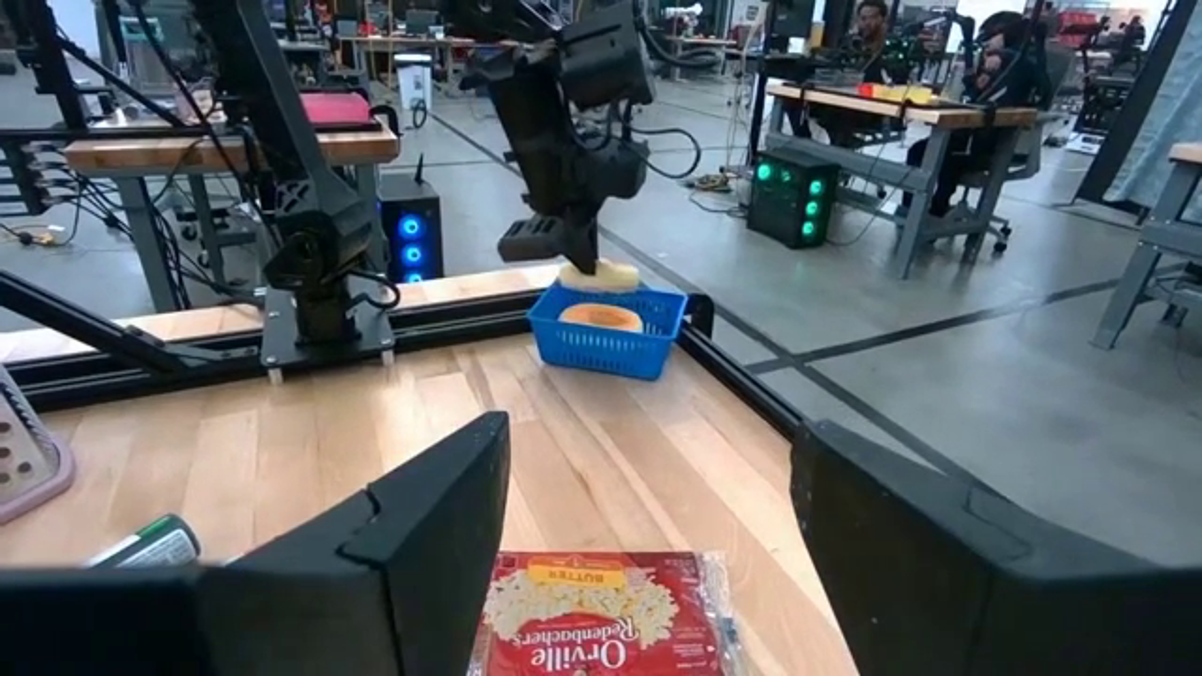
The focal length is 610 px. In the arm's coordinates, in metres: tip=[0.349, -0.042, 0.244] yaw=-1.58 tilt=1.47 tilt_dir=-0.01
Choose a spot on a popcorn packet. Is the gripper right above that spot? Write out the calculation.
Popcorn packet: at (605, 614)
Going straight down, the gripper lands: below the picture
Gap right in the picture ≈ -0.002 m
Gap up in the picture ≈ 0.167 m
Picture right, in the arm's axes = (cos(yaw), sin(yaw)) = (cos(-1.58), sin(-1.58)) = (-0.009, -1.000)
Picture up, in the arm's axes = (-sin(yaw), cos(yaw)) = (1.000, -0.009)
Move = gap right * picture right + gap up * picture up = -0.002 * (-0.009, -1.000) + 0.167 * (1.000, -0.009) = (0.167, 0.000) m
Target = tip + move = (0.349, -0.042) + (0.167, 0.000) = (0.516, -0.042) m
Length of the move = sqrt(0.167^2 + 0.000^2) = 0.167 m
Lined up (within 0.02 m)? 0.167 >= 0.02, so no
